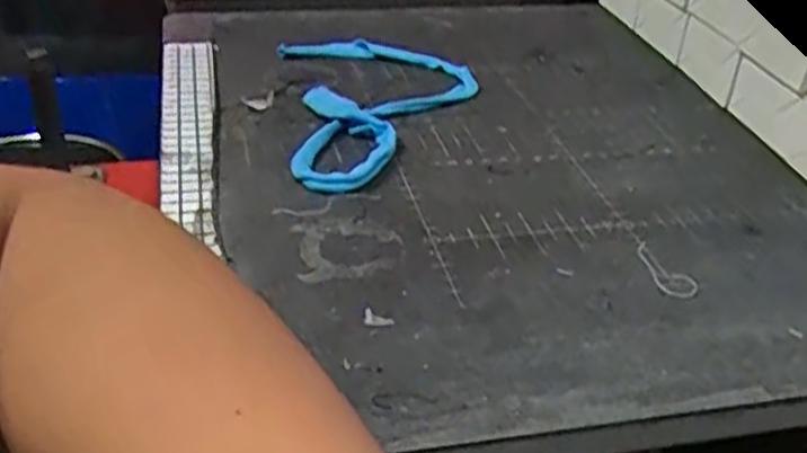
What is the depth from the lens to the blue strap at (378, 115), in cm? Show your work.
Edge pixels: (302, 95), (476, 95)
True size parallel to the image plane ≈ 10.5 cm
Size in pixels = 476 − 302 = 174 px
Focal length ≈ 840 px
Distance = focal length × true size ÷ size in pixels = 840 × 10.5 ÷ 174 = 50.7 cm
